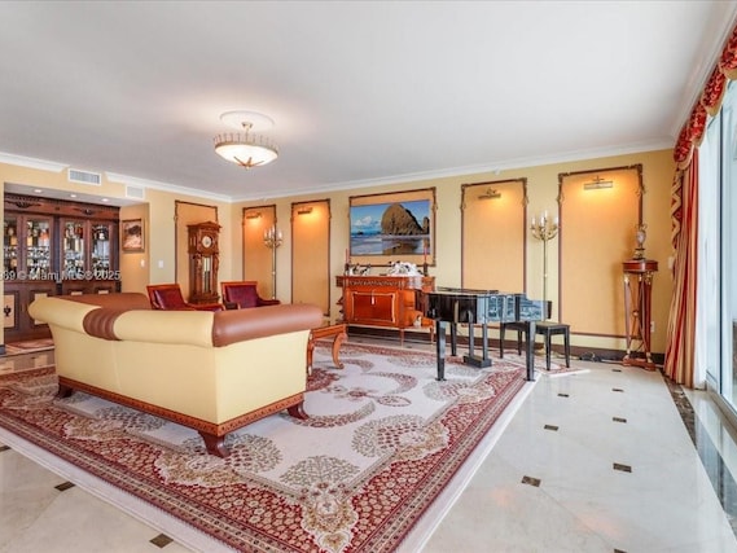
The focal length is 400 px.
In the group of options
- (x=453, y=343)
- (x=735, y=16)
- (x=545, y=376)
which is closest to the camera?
(x=735, y=16)

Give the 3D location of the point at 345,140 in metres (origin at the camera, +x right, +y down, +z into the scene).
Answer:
(-0.28, -1.66, 4.94)

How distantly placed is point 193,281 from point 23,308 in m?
2.58

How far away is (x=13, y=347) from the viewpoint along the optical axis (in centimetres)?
604

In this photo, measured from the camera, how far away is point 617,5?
2451 millimetres

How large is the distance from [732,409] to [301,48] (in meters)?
4.23

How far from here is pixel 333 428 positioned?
2.95 metres

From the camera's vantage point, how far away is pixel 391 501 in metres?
2.01

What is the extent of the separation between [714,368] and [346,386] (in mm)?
3556

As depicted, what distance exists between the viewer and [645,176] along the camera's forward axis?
16.7ft

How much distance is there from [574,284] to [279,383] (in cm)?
444

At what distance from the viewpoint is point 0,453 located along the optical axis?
8.49 feet

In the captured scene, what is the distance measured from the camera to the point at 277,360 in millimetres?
2804

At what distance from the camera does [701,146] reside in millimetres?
3922

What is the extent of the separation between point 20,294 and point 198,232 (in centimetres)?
289

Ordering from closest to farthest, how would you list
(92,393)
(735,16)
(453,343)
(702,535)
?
1. (702,535)
2. (735,16)
3. (92,393)
4. (453,343)

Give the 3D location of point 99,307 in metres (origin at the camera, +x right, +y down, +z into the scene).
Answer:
(-2.01, 0.23, 3.04)

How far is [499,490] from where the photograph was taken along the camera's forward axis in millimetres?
2133

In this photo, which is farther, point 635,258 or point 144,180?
point 144,180

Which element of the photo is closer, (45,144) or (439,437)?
(439,437)

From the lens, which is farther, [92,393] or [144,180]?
[144,180]

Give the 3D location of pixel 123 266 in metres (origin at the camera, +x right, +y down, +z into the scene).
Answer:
(-4.67, -0.20, 7.74)

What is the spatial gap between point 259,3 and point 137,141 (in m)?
3.34
